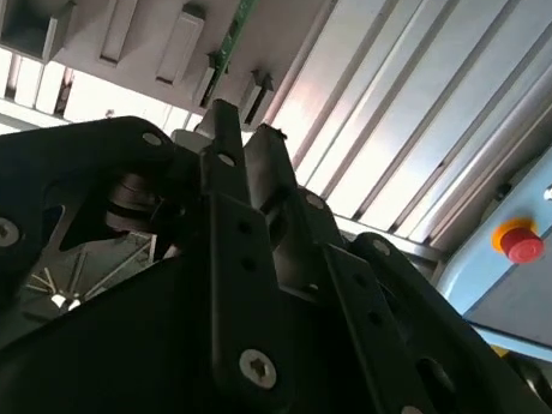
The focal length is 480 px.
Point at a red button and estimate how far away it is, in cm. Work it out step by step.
Location: (520, 244)
Opposite edges: (508, 232), (535, 259)
Apparent size = √((535 - 508)² + (259 - 232)²) = 38 px
Real size ≈ 3.0 cm
Depth = focal length × real size / apparent size = 480 × 3.0 / 38 = 37.9 cm
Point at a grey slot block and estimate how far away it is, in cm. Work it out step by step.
Location: (184, 37)
Opposite edges: (166, 82), (193, 14)
Apparent size = √((193 - 166)² + (82 - 14)²) = 73 px
Real size ≈ 5.3 cm
Depth = focal length × real size / apparent size = 480 × 5.3 / 73 = 34.8 cm
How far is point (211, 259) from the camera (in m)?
0.083
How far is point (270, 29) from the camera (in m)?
0.339
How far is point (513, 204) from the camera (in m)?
0.384
